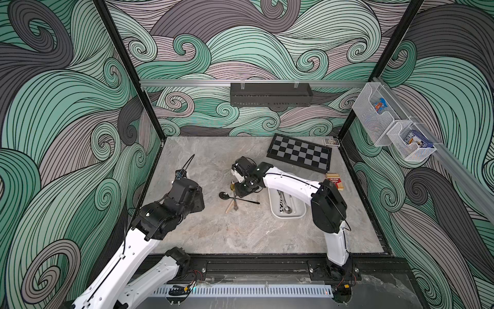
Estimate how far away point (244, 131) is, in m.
1.245
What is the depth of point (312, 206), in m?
0.502
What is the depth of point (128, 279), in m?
0.420
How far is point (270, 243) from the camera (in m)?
0.820
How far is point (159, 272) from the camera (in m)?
0.575
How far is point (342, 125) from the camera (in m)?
1.205
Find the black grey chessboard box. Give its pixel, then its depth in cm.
(289, 149), 112.4 cm
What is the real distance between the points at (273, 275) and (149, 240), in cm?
54.0
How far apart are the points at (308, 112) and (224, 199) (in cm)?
71.3
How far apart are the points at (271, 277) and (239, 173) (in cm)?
42.4
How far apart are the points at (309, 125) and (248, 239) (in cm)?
79.7
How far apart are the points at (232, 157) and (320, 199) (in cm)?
70.2
